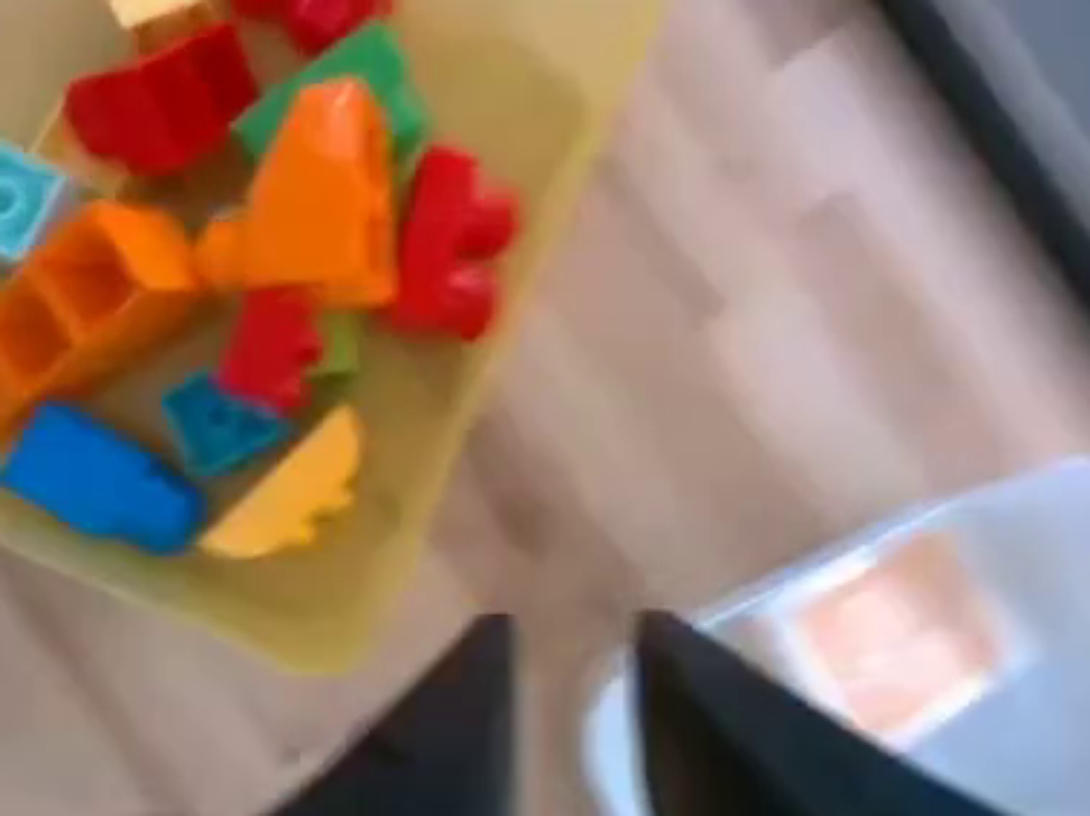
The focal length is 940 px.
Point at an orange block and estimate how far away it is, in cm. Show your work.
Pixel: (307, 237)
Endpoints: (295, 99), (295, 286)
Size in the image = 286 − 99 = 187 px
True size ≈ 5.8 cm
Distance = focal length × true size / size in the image = 940 × 5.8 / 187 = 29.2 cm
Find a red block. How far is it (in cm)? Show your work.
Pixel: (459, 217)
Endpoints: (441, 328), (474, 159)
Size in the image = √((474 − 441)² + (328 − 159)²) = 172 px
True size ≈ 6.0 cm
Distance = focal length × true size / size in the image = 940 × 6.0 / 172 = 32.8 cm
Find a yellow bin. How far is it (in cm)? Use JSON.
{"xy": [523, 53], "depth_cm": 36.4}
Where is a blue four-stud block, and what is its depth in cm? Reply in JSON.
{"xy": [4, 197], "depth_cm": 29.5}
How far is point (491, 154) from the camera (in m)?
0.359
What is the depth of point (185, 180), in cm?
33.2
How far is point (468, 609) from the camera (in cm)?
34.7
